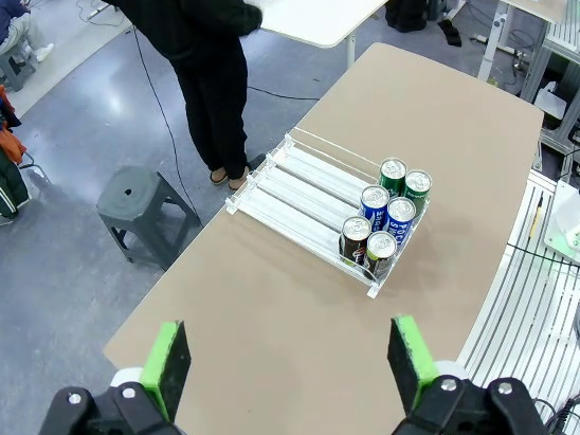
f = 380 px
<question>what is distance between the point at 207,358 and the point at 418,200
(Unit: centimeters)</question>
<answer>Looks like 50.6 centimeters.</answer>
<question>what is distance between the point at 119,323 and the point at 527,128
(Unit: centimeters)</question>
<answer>Looks like 182.5 centimeters.</answer>
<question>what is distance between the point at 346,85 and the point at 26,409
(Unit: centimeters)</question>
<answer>Looks like 203.7 centimeters.</answer>
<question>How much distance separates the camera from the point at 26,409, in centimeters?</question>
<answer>It's 140.6 centimeters away.</answer>
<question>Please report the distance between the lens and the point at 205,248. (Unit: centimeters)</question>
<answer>81.2 centimeters, roughly.</answer>
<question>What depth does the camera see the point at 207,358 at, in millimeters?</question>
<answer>It's 690 millimeters away.</answer>
